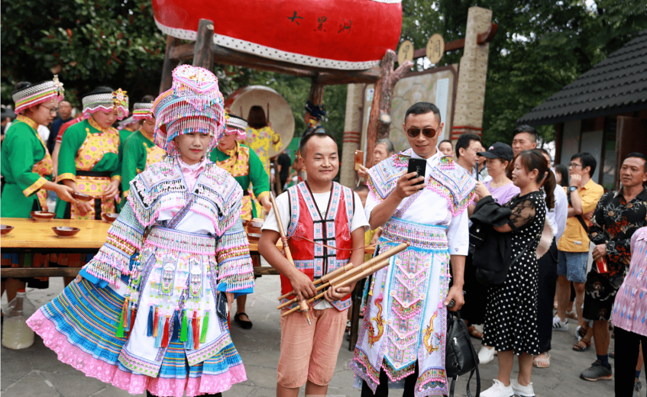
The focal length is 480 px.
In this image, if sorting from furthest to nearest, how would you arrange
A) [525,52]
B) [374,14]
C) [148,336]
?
[525,52]
[374,14]
[148,336]

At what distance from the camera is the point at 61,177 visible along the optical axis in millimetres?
4418

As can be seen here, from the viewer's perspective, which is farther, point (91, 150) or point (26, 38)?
point (26, 38)

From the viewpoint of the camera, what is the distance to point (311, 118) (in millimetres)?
7531

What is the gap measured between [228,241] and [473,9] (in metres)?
9.63

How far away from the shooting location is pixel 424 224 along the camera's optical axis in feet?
9.16

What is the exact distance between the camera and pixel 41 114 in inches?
165

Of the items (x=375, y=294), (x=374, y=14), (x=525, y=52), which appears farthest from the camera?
(x=525, y=52)

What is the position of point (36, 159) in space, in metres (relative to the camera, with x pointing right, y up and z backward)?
(-2.56, 0.35, -4.24)

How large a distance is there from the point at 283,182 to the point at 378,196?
9846 mm

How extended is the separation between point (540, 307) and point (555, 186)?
1.03 meters

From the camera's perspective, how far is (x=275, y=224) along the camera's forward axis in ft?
8.20

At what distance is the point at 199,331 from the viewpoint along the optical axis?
2.42m

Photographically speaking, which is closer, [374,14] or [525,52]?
[374,14]

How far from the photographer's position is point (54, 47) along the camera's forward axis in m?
9.46

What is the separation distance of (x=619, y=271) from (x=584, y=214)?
1764mm

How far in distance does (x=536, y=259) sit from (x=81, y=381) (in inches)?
139

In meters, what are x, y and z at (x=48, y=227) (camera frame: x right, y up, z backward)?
(-2.20, -0.23, -3.79)

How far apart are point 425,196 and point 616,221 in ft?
7.78

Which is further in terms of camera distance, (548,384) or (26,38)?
(26,38)

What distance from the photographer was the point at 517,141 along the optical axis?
4.71 meters

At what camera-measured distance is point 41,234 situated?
3.48 meters

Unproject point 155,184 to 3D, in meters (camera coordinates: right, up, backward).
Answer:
(-0.86, 0.07, -2.43)
